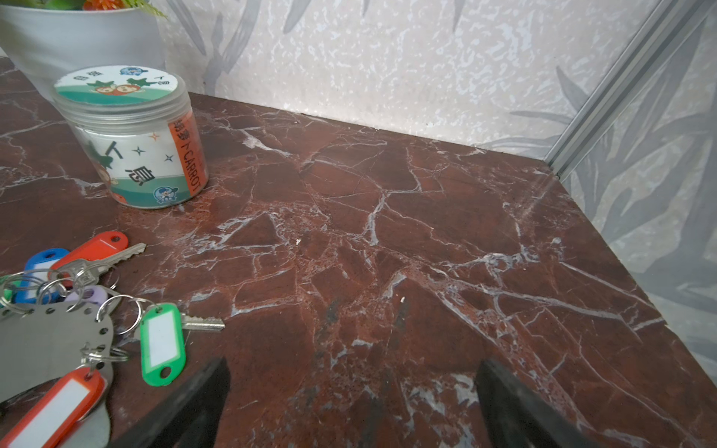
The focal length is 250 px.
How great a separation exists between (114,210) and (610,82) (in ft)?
2.014

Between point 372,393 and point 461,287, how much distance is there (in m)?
0.115

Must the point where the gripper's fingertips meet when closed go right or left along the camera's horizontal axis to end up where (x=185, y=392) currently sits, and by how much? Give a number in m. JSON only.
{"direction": "left", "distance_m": 0.047}

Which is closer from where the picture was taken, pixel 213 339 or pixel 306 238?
pixel 213 339

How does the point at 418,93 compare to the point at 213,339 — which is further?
the point at 418,93

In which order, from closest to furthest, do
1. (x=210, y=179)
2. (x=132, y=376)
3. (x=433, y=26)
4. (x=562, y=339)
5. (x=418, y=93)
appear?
(x=132, y=376) → (x=562, y=339) → (x=210, y=179) → (x=433, y=26) → (x=418, y=93)

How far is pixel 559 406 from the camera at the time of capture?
0.169m

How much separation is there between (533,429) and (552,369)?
16.3cm

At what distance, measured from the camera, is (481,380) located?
0.091m

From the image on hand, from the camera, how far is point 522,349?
0.192 metres

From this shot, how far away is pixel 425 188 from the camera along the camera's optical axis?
1.021ft

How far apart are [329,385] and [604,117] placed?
19.77 inches

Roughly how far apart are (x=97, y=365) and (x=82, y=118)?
15.2 centimetres

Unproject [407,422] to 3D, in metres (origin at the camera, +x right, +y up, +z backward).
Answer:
(0.035, -0.110, -0.151)

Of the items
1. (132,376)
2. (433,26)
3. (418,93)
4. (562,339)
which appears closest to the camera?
(132,376)

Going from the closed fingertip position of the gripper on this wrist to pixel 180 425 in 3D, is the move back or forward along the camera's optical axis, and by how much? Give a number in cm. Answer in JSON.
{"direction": "back", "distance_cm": 2.6}

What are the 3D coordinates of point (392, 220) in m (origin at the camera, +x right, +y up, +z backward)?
(0.045, 0.006, -0.265)

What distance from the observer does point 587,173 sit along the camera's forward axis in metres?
0.395

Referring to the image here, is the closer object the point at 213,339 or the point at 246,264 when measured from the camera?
the point at 213,339

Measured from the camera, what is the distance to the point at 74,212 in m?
0.216

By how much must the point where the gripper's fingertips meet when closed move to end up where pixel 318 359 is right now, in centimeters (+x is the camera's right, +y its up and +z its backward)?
(-1.9, -3.2, -7.3)

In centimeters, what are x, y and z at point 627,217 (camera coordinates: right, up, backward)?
(36.7, 1.1, -33.2)

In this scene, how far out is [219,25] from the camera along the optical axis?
0.370 m

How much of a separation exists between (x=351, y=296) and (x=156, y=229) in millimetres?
174

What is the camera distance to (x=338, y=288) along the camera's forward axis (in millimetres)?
204

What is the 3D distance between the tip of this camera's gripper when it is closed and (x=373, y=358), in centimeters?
8.7

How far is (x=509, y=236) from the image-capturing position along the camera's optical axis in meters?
0.274
